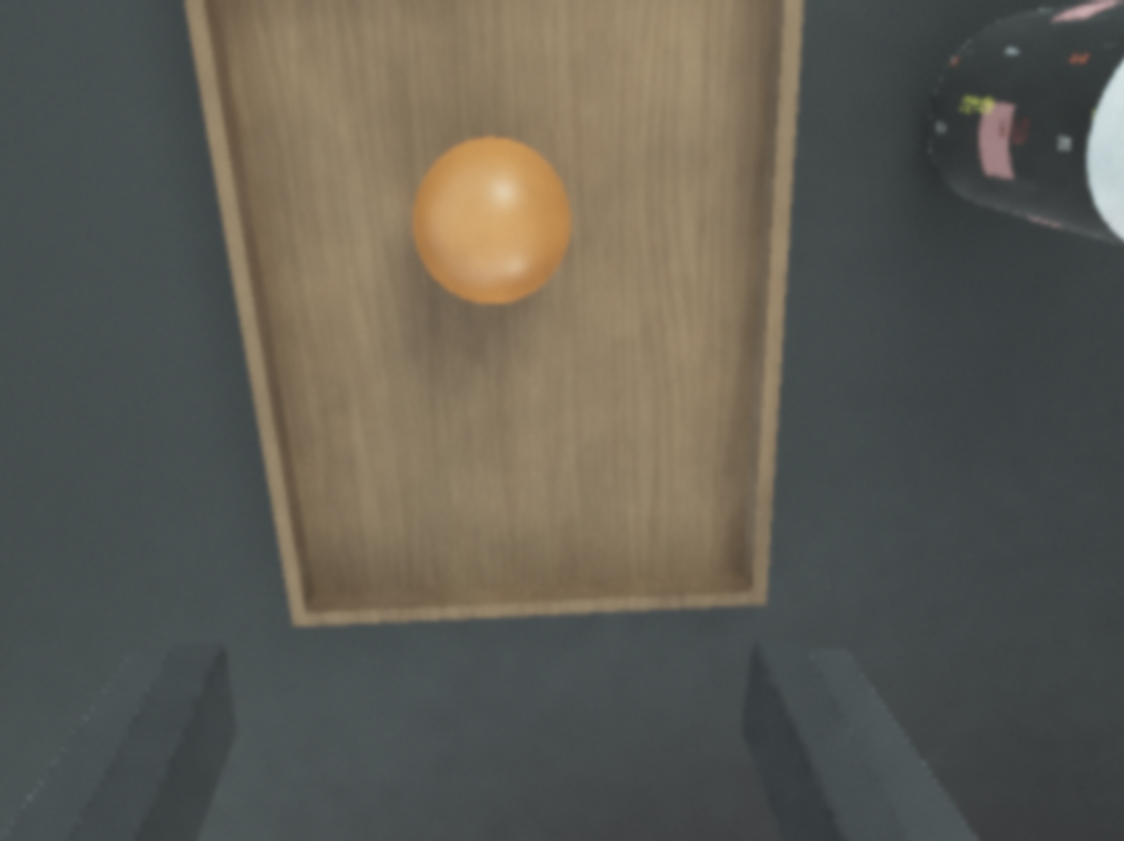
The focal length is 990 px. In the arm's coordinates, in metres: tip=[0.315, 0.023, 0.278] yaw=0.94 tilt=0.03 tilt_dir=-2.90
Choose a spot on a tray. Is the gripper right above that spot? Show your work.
Tray: at (542, 395)
Where the gripper would land: (505, 286)
Gap right in the image ≈ 0.015 m
Gap up in the image ≈ -0.055 m
Image right, in the arm's axes = (cos(yaw), sin(yaw)) = (cos(0.94), sin(0.94)) = (0.590, 0.808)
Image up, in the arm's axes = (-sin(yaw), cos(yaw)) = (-0.808, 0.590)
Move = gap right × image right + gap up × image up = 0.015 × (0.590, 0.808) + (-0.055) × (-0.808, 0.590) = (0.053, -0.020) m
Goal = tip + move = (0.315, 0.023) + (0.053, -0.020) = (0.368, 0.003) m
Length of the move = √(0.053² + (-0.020)²) = 0.057 m
Lined up (within 0.02 m)? 0.057 ≥ 0.02, so no
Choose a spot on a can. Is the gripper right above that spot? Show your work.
Can: at (1097, 123)
Where the gripper would land: (505, 286)
Gap right in the image ≈ 0.156 m
Gap up in the image ≈ 0.056 m
Image right, in the arm's axes = (cos(yaw), sin(yaw)) = (cos(0.94), sin(0.94)) = (0.590, 0.808)
Image up, in the arm's axes = (-sin(yaw), cos(yaw)) = (-0.808, 0.590)
Move = gap right × image right + gap up × image up = 0.156 × (0.590, 0.808) + 0.056 × (-0.808, 0.590) = (0.047, 0.159) m
Goal = tip + move = (0.315, 0.023) + (0.047, 0.159) = (0.362, 0.182) m
Length of the move = √(0.047² + 0.159²) = 0.166 m
Lined up (within 0.02 m)? 0.166 ≥ 0.02, so no
